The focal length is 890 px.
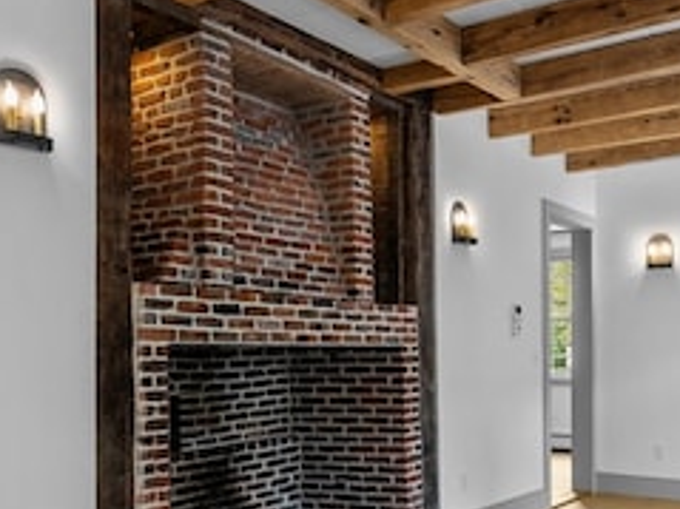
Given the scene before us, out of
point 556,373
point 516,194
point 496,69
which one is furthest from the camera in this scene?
point 556,373

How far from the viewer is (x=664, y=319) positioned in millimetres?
7020

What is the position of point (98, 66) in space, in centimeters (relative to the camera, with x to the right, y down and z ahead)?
(-90, -69, 337)

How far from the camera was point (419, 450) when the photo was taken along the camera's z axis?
5.11m

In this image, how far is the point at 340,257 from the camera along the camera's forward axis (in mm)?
4973

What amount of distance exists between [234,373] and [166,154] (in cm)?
147

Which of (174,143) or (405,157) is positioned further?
(405,157)

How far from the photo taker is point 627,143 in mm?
6332

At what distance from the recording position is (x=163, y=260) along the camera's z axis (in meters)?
3.98

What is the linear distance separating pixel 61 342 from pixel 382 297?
8.01ft

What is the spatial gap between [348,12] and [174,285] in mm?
1412

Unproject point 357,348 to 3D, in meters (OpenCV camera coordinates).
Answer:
(0.10, 0.55, 5.05)

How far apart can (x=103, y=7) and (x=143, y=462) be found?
1.73 metres

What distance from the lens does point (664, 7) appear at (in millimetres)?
3984

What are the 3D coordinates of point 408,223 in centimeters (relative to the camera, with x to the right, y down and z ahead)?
(41, -18, 527)

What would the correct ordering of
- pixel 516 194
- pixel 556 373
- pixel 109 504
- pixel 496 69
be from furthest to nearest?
pixel 556 373 > pixel 516 194 > pixel 496 69 > pixel 109 504

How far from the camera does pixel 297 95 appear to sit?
4.92 metres

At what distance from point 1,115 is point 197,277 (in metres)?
1.14

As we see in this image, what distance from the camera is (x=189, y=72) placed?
13.1 ft

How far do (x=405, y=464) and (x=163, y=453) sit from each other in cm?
194

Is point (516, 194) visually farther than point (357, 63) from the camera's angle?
Yes

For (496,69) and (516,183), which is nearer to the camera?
(496,69)

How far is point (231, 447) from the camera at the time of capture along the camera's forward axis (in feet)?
16.1
